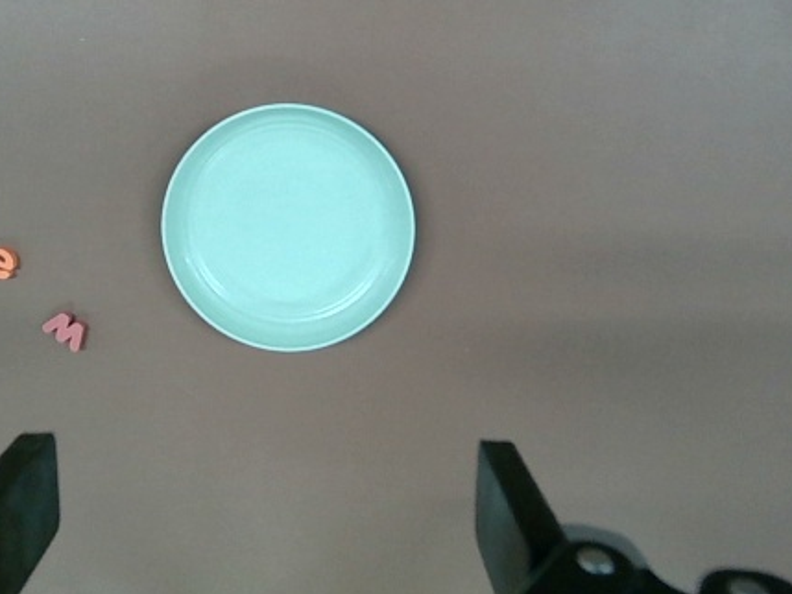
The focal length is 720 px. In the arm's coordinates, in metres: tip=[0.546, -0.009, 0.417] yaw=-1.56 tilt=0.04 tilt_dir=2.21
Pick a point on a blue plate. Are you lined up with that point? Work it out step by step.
Blue plate: at (288, 209)
Spot straight below the gripper: (320, 195)
Gap right in the image ~ -0.026 m
Gap up in the image ~ -0.011 m
Image right, in the arm's axes = (cos(yaw), sin(yaw)) = (cos(-1.56), sin(-1.56)) = (0.011, -1.000)
Image up, in the arm's axes = (-sin(yaw), cos(yaw)) = (1.000, 0.011)
Move = gap right * image right + gap up * image up = -0.026 * (0.011, -1.000) + (-0.011) * (1.000, 0.011) = (-0.011, 0.026) m
Goal = tip + move = (0.546, -0.009) + (-0.011, 0.026) = (0.535, 0.017) m
Distance to move = sqrt((-0.011)**2 + 0.026**2) = 0.028 m
Lined up (within 0.02 m)? 0.028 >= 0.02, so no
